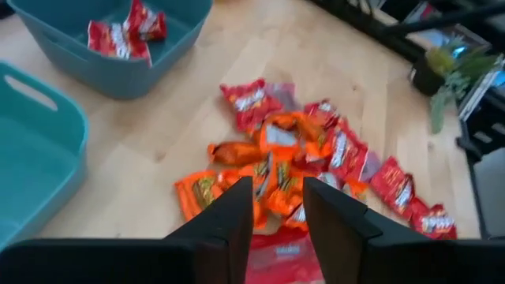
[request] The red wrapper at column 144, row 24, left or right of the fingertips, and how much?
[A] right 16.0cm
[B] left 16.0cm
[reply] B
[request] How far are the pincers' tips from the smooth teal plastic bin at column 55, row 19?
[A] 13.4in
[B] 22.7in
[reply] A
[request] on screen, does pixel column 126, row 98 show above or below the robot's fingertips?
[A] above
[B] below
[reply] A
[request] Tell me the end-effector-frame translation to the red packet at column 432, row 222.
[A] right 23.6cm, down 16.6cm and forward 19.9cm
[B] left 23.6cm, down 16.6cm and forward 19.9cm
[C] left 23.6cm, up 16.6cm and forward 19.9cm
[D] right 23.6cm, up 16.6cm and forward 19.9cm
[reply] A
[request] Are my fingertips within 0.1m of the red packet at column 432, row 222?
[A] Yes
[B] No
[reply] B
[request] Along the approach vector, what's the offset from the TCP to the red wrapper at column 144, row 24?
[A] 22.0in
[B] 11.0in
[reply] B
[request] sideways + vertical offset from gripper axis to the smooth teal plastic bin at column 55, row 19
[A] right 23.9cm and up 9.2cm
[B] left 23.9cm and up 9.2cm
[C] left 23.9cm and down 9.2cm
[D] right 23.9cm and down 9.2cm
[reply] B
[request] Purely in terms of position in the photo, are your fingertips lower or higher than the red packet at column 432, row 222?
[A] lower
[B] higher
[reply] B
